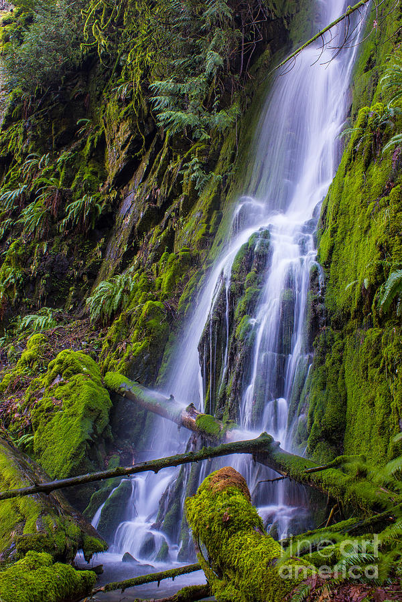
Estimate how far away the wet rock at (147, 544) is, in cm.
439.1
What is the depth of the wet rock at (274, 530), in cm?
339.3
